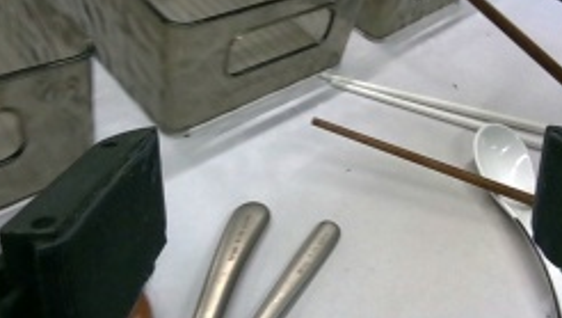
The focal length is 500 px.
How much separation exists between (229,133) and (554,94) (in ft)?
0.908

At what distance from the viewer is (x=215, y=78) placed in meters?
0.273

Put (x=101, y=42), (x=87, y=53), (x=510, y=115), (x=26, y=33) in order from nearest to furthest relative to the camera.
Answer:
(x=87, y=53) < (x=26, y=33) < (x=101, y=42) < (x=510, y=115)

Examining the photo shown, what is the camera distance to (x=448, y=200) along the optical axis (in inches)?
11.57

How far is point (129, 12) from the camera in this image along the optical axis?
0.256 metres

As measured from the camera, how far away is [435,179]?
0.303m

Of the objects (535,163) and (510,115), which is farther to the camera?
(510,115)

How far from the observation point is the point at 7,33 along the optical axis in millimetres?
302

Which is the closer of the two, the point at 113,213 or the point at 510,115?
the point at 113,213

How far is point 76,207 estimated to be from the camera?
7.0 cm

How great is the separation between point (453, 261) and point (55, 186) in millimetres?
233

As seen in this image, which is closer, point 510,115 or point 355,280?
point 355,280

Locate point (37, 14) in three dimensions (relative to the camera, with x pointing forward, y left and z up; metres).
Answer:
(0.247, 0.120, 0.072)

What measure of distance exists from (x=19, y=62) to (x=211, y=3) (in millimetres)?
144

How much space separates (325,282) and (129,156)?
0.578 feet

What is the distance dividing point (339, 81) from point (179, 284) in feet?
0.605

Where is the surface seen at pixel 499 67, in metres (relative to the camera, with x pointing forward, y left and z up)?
(0.406, -0.186, 0.078)

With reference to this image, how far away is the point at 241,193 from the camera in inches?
10.59

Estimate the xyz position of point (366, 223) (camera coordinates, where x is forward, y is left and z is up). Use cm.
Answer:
(27.2, -4.7, -3.4)

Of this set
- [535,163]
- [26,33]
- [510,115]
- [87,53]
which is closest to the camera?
[87,53]

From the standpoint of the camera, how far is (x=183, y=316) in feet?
0.722

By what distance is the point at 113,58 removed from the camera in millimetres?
297

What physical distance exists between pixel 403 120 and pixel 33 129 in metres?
0.224
